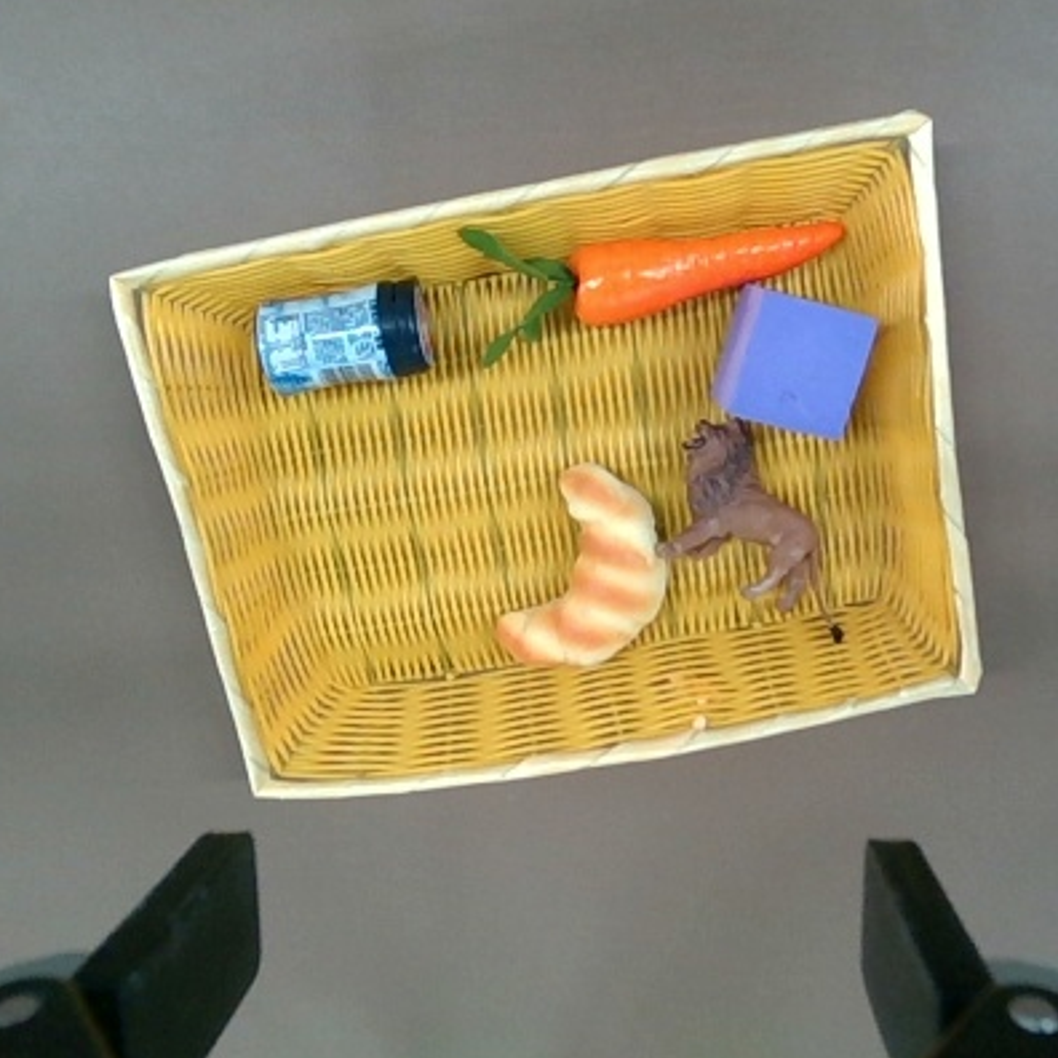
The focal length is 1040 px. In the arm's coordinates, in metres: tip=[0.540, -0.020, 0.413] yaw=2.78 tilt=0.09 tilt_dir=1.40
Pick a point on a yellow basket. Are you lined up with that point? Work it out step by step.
Yellow basket: pixel (554, 458)
Going straight down, the gripper lands at: (598, 446)
Error right in the image: about -0.024 m
Error up in the image: about -0.006 m
Image right, in the arm's axes = (cos(yaw), sin(yaw)) = (cos(2.78), sin(2.78)) = (-0.935, 0.354)
Image up, in the arm's axes = (-sin(yaw), cos(yaw)) = (-0.354, -0.935)
Move = error right * image right + error up * image up = -0.024 * (-0.935, 0.354) + (-0.006) * (-0.354, -0.935) = (0.025, -0.003) m
New position = tip + move = (0.540, -0.020) + (0.025, -0.003) = (0.565, -0.023) m
Distance to move = sqrt(0.025^2 + (-0.003)^2) = 0.025 m
Lined up (within 0.02 m)? 0.025 >= 0.02, so no
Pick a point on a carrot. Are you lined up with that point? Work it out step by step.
Carrot: pixel (674, 271)
Going straight down, the gripper lands at: (598, 446)
Error right in the image: about 0.040 m
Error up in the image: about 0.093 m
Image right, in the arm's axes = (cos(yaw), sin(yaw)) = (cos(2.78), sin(2.78)) = (-0.935, 0.354)
Image up, in the arm's axes = (-sin(yaw), cos(yaw)) = (-0.354, -0.935)
Move = error right * image right + error up * image up = 0.040 * (-0.935, 0.354) + 0.093 * (-0.354, -0.935) = (-0.070, -0.073) m
New position = tip + move = (0.540, -0.020) + (-0.070, -0.073) = (0.470, -0.093) m
Distance to move = sqrt((-0.070)^2 + (-0.073)^2) = 0.101 m
Lined up (within 0.02 m)? 0.101 >= 0.02, so no
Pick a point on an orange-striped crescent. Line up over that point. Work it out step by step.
Orange-striped crescent: pixel (594, 573)
Going straight down, the gripper lands at: (598, 446)
Error right in the image: about -0.003 m
Error up in the image: about -0.063 m
Image right, in the arm's axes = (cos(yaw), sin(yaw)) = (cos(2.78), sin(2.78)) = (-0.935, 0.354)
Image up, in the arm's axes = (-sin(yaw), cos(yaw)) = (-0.354, -0.935)
Move = error right * image right + error up * image up = -0.003 * (-0.935, 0.354) + (-0.063) * (-0.354, -0.935) = (0.025, 0.058) m
New position = tip + move = (0.540, -0.020) + (0.025, 0.058) = (0.565, 0.038) m
Distance to move = sqrt(0.025^2 + 0.058^2) = 0.063 m
Lined up already (within 0.02 m)? 0.063 >= 0.02, so no
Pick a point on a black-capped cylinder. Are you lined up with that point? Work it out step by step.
Black-capped cylinder: pixel (340, 335)
Going straight down, the gripper lands at: (598, 446)
Error right in the image: about -0.123 m
Error up in the image: about 0.065 m
Image right, in the arm's axes = (cos(yaw), sin(yaw)) = (cos(2.78), sin(2.78)) = (-0.935, 0.354)
Image up, in the arm's axes = (-sin(yaw), cos(yaw)) = (-0.354, -0.935)
Move = error right * image right + error up * image up = -0.123 * (-0.935, 0.354) + 0.065 * (-0.354, -0.935) = (0.092, -0.104) m
New position = tip + move = (0.540, -0.020) + (0.092, -0.104) = (0.632, -0.124) m
Distance to move = sqrt(0.092^2 + (-0.104)^2) = 0.139 m
Lined up (within 0.02 m)? 0.139 >= 0.02, so no
